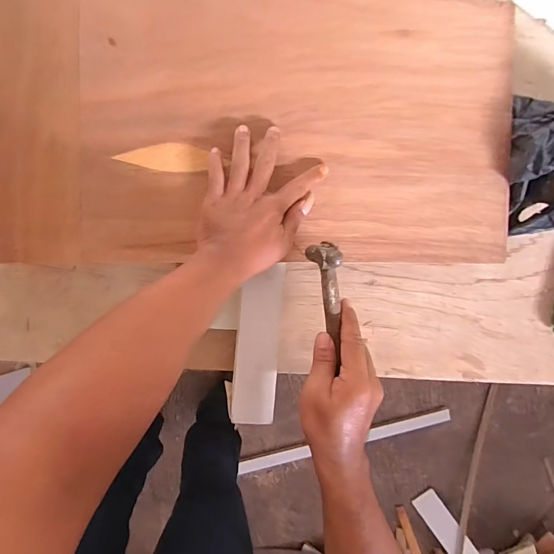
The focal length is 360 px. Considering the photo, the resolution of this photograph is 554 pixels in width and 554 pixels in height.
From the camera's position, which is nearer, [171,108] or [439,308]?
[171,108]

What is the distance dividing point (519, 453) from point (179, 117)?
1.61m

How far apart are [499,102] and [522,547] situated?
1.47 meters

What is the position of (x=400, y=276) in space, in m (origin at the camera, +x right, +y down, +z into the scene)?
(0.164, -0.003, 0.521)

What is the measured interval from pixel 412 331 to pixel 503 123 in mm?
291

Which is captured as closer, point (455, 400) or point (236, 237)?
point (236, 237)

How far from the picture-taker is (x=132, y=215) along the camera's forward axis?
39.2 cm

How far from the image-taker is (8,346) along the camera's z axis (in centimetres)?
42.2

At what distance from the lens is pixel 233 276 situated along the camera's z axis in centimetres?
36.3

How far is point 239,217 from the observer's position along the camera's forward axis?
1.268 feet

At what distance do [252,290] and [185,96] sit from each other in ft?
0.79

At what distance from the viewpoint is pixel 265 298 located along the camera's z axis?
0.45 metres

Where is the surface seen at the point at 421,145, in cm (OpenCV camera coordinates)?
(17.3, -16.4, 46.0)

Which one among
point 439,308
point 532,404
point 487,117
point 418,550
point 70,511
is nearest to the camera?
point 70,511

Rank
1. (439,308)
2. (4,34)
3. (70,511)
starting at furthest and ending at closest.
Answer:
(439,308), (4,34), (70,511)

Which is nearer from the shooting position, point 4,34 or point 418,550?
point 4,34

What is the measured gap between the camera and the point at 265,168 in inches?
15.66

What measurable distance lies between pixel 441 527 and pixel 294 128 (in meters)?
1.43

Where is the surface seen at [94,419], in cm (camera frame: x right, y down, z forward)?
(-10.2, 7.8, 19.2)

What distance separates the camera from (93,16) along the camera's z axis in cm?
35.8

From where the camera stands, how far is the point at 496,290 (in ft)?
1.83

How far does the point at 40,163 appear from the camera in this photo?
1.188 ft

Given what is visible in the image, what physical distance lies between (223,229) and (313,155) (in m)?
0.15
